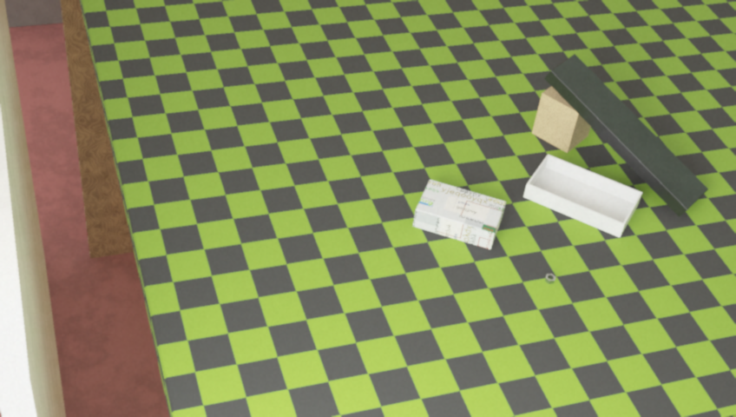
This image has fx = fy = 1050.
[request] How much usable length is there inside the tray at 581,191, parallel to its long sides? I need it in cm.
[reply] 11 centimeters
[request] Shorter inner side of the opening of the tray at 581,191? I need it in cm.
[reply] 6 centimeters
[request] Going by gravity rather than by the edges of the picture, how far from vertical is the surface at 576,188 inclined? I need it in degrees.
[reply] 90°
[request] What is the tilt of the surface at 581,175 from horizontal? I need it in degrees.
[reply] 89°
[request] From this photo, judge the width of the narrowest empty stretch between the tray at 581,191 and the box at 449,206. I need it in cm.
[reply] 5 centimeters
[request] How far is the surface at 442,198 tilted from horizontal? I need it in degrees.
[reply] 0°
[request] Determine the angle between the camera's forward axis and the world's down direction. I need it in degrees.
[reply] 48°
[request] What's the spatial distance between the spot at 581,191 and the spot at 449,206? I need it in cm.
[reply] 18 centimeters
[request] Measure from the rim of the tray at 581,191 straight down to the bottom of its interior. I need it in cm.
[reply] 2 centimeters
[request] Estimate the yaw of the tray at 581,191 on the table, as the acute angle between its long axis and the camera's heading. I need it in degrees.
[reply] 66°
